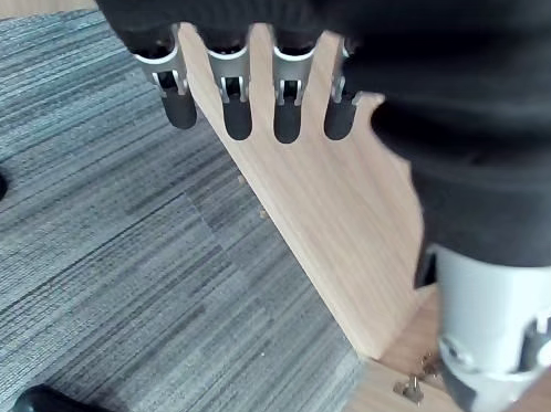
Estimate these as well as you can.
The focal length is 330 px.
- how far away is pixel (498, 365) from the camera in this shot
Report lengths in mm.
- ~61 mm
- how far away is the floor @ (110, 231) from the camera in this shot
Report lengths in mm.
- ~534 mm
- how far away is pixel (342, 276) from the camera in this shot
Report lengths in mm.
- ~682 mm
- how far away is the wood panel @ (321, 220) from the camera in this shot
Report lengths in mm.
- ~668 mm
- how far away is pixel (95, 141) from the camera in this shot
Report lengths in mm.
- ~534 mm
- how far away is pixel (199, 247) from the camera in this shot
Report lengths in mm.
- ~603 mm
- If I drew a straight line from the wood panel @ (321, 220) to the floor @ (110, 231), how long would it be? Report lengths in mm.
- ~379 mm
- What's the distance from my viewpoint to pixel (336, 350)? Report lengths in mm.
- ~732 mm
